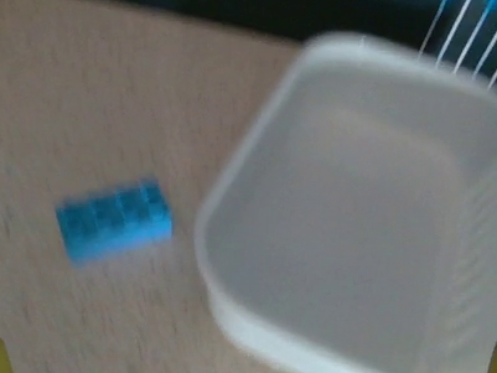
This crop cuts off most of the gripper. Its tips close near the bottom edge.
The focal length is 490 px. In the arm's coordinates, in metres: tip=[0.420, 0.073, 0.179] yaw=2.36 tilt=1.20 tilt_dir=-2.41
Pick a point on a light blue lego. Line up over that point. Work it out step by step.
Light blue lego: at (103, 224)
Where the gripper would land: below the image
Offset right in the image ≈ -0.063 m
Offset up in the image ≈ 0.135 m
Image right, in the arm's axes = (cos(yaw), sin(yaw)) = (cos(2.36), sin(2.36)) = (-0.710, 0.704)
Image up, in the arm's axes = (-sin(yaw), cos(yaw)) = (-0.704, -0.710)
Move = offset right × image right + offset up × image up = -0.063 × (-0.710, 0.704) + 0.135 × (-0.704, -0.710) = (-0.050, -0.140) m
Goal = tip + move = (0.420, 0.073) + (-0.050, -0.140) = (0.370, -0.067) m
Length of the move = √((-0.050)² + (-0.140)²) = 0.149 m
Lined up before moving (within 0.02 m)? 0.149 ≥ 0.02, so no
